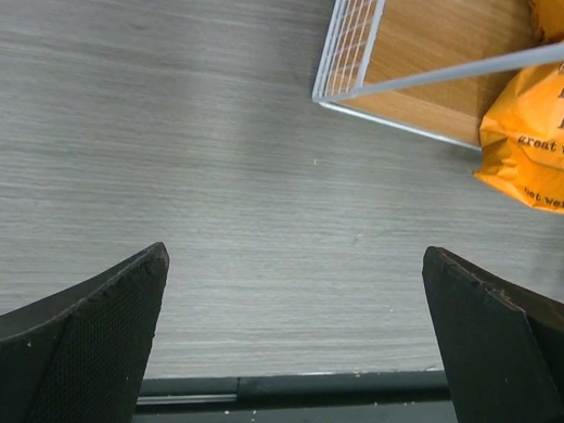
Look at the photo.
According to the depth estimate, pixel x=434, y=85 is 12 inches from the camera.
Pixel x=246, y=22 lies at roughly 11 inches from the camera.
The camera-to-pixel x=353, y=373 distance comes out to 14 inches.
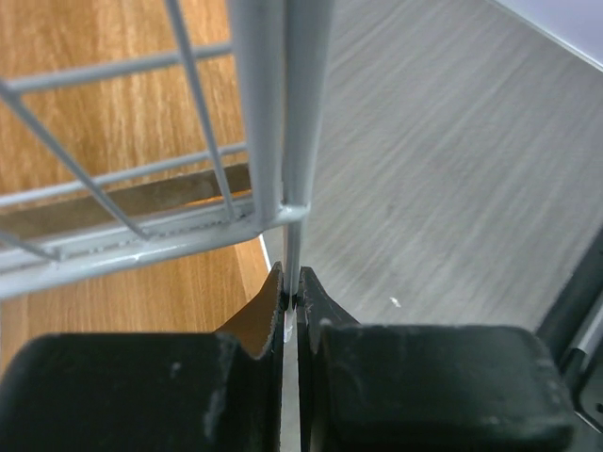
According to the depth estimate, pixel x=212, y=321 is 10 inches from the camera.
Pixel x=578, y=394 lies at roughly 11 inches from the camera.
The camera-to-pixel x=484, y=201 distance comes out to 13 inches.
